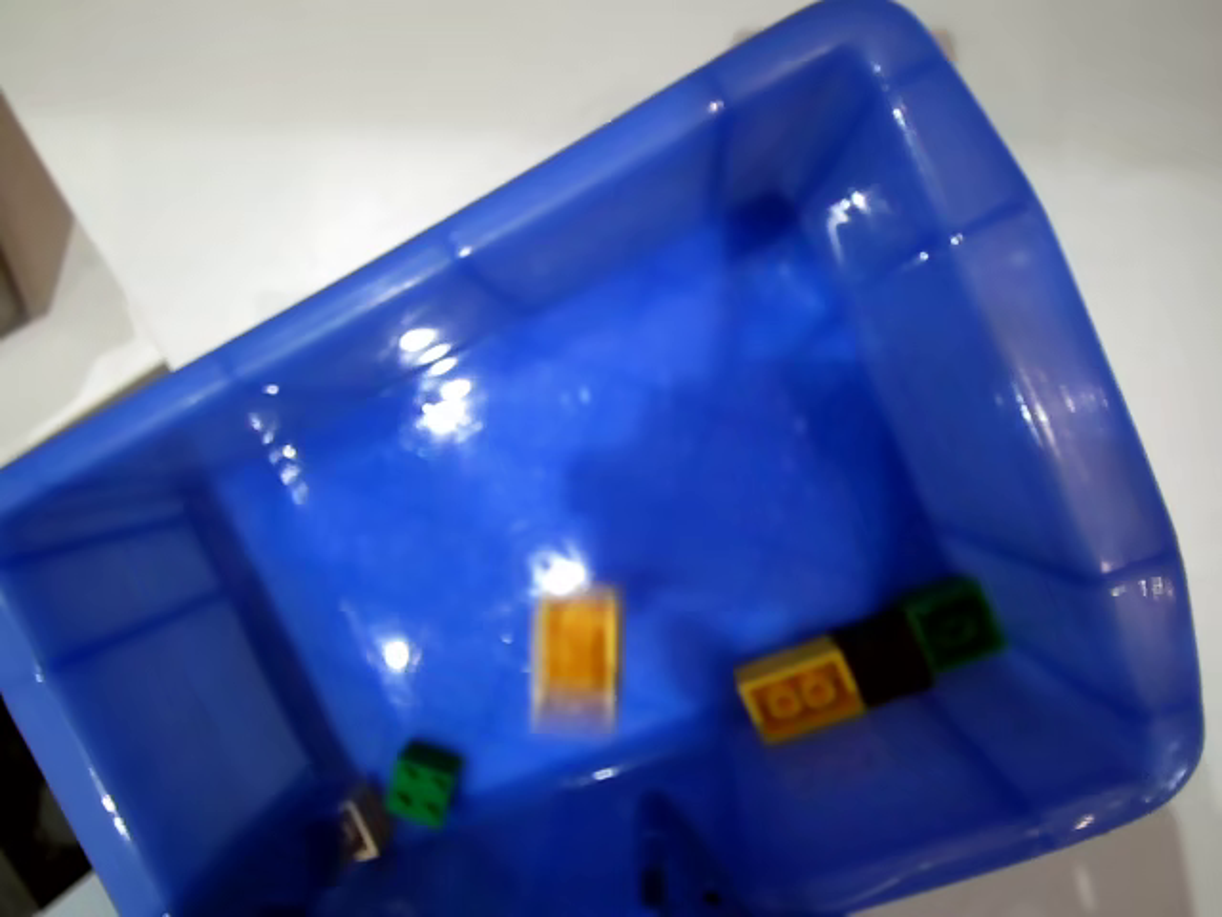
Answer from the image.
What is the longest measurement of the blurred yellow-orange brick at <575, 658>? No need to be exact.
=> 4 cm.
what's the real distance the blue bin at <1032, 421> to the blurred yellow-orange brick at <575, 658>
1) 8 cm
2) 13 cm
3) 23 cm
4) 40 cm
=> 2)
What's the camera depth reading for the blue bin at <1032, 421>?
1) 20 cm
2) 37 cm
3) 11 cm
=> 3)
